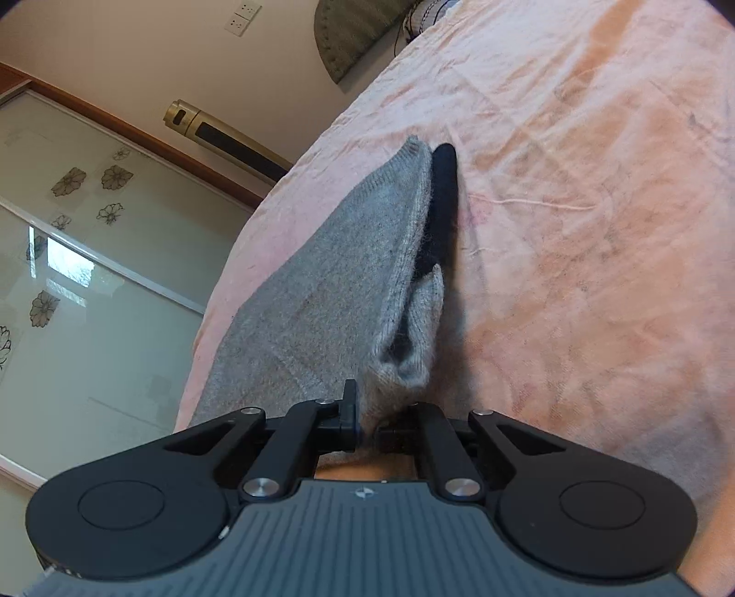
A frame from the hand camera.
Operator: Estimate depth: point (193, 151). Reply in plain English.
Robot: By my estimate, point (193, 151) is 144.5 centimetres from the camera.
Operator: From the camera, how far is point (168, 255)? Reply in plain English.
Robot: Measured from the camera, point (168, 255) is 118.9 centimetres away.
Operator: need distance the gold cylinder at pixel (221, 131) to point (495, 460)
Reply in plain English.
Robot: Measured in 3D, the distance from the gold cylinder at pixel (221, 131) to point (495, 460) is 148.0 centimetres.
